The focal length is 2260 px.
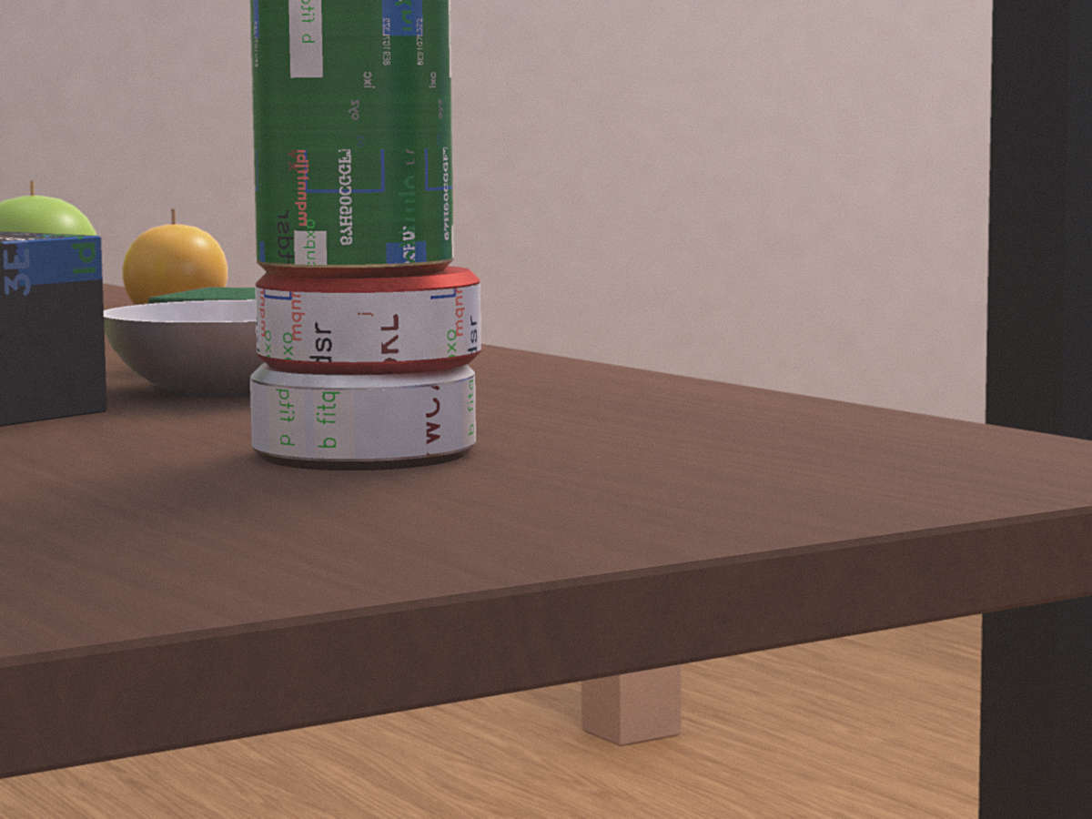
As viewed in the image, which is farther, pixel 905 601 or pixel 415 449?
pixel 415 449

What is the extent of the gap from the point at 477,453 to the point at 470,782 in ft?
7.02

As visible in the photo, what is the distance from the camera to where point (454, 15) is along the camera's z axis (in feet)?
15.24

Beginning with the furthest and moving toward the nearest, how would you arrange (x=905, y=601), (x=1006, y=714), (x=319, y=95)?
1. (x=1006, y=714)
2. (x=319, y=95)
3. (x=905, y=601)

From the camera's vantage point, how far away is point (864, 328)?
4.46m

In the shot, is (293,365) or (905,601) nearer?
(905,601)

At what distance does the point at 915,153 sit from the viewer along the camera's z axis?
4388 millimetres

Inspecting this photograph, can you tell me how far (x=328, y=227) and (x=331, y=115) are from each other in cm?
4.0

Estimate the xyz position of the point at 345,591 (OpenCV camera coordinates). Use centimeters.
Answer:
(-5.5, 5.0, 61.9)

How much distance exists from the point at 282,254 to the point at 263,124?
1.90 inches

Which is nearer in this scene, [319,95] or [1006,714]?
[319,95]

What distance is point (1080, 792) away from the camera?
1.94m

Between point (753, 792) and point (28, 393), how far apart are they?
2059 mm

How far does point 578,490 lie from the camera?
2.561ft

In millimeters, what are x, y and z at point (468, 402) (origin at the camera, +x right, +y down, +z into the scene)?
(-29, -3, 848)

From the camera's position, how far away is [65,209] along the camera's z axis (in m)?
1.46

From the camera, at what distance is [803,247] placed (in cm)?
448.0

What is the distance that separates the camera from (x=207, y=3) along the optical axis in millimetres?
4815

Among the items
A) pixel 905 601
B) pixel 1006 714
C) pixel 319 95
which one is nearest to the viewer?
pixel 905 601

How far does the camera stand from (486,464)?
2.751ft

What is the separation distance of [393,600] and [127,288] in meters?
0.85

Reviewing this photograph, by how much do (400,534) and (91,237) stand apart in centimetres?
33.8

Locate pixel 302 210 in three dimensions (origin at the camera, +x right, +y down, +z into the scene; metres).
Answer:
(-0.088, -0.072, 0.819)
